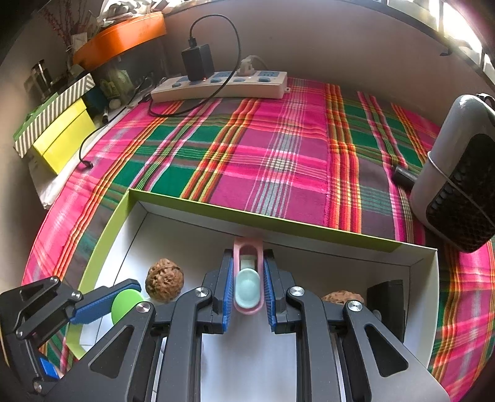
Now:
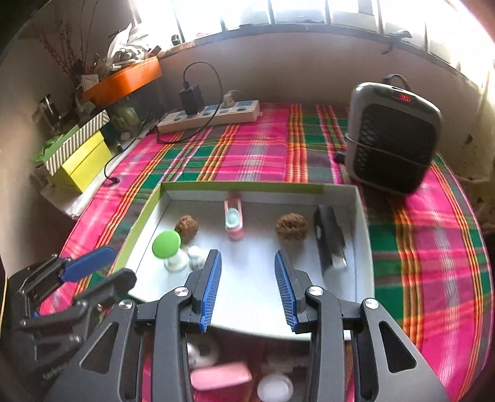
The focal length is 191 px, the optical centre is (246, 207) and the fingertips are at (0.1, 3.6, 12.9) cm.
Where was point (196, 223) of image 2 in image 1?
[180, 278]
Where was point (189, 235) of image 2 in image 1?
[168, 297]
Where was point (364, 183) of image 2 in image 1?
[428, 228]
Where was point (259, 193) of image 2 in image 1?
[293, 237]
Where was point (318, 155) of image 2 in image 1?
[371, 167]
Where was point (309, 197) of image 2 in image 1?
[368, 253]
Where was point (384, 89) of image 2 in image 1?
out of view
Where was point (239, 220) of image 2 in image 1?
[260, 292]
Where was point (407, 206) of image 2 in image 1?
[460, 263]
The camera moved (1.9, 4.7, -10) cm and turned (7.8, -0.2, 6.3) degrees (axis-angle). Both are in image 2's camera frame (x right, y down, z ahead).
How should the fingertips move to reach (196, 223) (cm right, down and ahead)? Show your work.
Same point in image 1: (180, 278)
Lens distortion: small
Corrected for the turn = (180, 278) rotated by (-7.8, 0.2, -6.3) degrees = (187, 317)
Shift in y = 317 − 223 = 94 px
Pixels from centre = 317 − 207 = 110 px
Depth = (focal length × move down − pixels from centre × move ahead) ÷ shift = (191 × 4.7 − 110 × (-10)) ÷ 94 = (897.7 − (-1100)) ÷ 94 = 1997.7 ÷ 94 = 21.3 cm
Right of the camera ≈ -5.7 cm
Down from the camera ≈ 1.9 cm
Offset = (right, down, depth) − fingertips = (-5.7, 1.9, 21.3) − (0.1, 3.6, 12.9) = (-5.8, -1.7, 8.4) cm
Between the fingers? no
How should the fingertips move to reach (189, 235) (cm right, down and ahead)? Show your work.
Same point in image 1: (168, 297)
Lens distortion: too large to triangulate
Depth ≈ 19.6 cm
Right of the camera ≈ -6.0 cm
Down from the camera ≈ 3.0 cm
Offset = (right, down, depth) − fingertips = (-6.0, 3.0, 19.6) − (0.1, 3.6, 12.9) = (-6.1, -0.6, 6.7) cm
Between the fingers? no
